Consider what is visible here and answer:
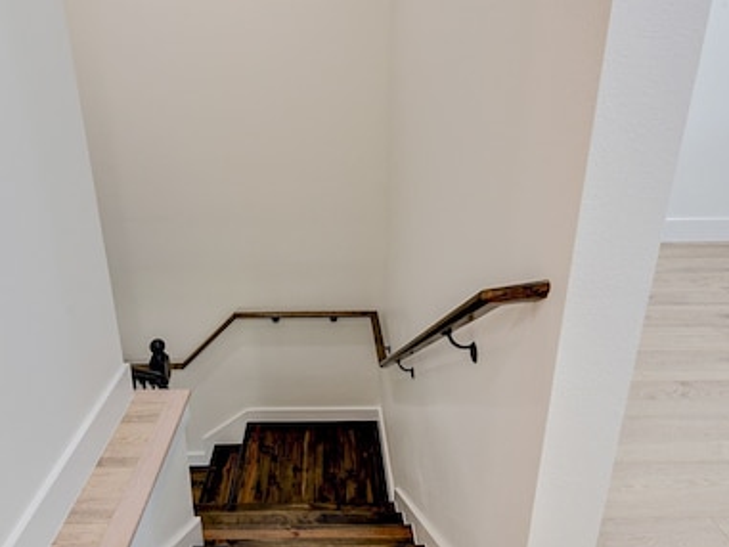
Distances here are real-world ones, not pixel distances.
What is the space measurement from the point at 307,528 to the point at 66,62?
2118 mm

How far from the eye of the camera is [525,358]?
3.46 ft

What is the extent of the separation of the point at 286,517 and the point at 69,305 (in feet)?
5.76

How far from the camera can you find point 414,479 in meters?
2.42

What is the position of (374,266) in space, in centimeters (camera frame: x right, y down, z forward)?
(5, -5, 352)

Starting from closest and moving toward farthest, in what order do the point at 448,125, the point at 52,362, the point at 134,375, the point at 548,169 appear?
1. the point at 548,169
2. the point at 52,362
3. the point at 448,125
4. the point at 134,375

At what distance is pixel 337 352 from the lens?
384 centimetres

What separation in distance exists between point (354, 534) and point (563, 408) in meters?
1.62

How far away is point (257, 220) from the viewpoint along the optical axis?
10.9 feet

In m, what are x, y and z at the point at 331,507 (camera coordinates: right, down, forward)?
(-0.19, 1.24, 2.84)

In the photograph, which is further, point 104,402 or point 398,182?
point 398,182

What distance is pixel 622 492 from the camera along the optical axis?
1.62 meters

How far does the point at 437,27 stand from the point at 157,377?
1713 mm

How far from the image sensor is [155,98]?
293 cm

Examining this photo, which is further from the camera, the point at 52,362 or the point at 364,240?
the point at 364,240

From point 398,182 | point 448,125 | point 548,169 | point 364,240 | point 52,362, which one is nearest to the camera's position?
point 548,169

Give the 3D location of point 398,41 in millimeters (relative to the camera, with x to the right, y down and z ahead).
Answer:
(162, -1164, 2608)

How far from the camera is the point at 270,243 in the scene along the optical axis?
3399 mm

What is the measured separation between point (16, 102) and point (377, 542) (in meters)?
1.98

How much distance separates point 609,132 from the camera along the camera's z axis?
2.56 ft

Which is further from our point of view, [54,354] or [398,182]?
[398,182]

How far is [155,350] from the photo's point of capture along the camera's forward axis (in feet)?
7.19

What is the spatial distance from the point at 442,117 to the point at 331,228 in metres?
1.77
